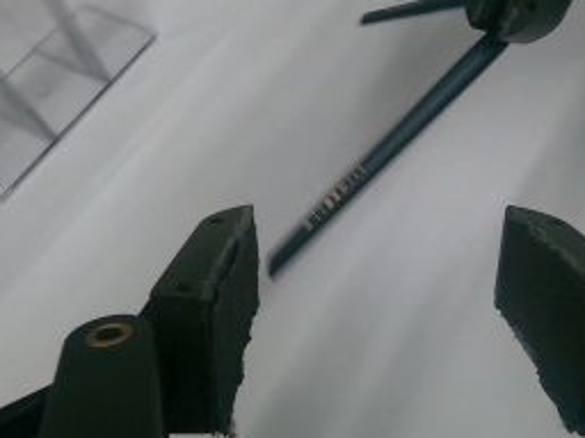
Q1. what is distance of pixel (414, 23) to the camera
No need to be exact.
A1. 27 cm from the camera.

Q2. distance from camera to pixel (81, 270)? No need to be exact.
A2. The camera is 23 cm from pixel (81, 270).

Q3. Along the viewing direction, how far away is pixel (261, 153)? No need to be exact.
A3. Depth: 24 cm.

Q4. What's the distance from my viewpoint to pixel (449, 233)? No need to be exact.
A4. Roughly 21 cm.

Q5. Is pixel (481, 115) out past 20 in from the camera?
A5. nope

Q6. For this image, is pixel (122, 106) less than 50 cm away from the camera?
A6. yep

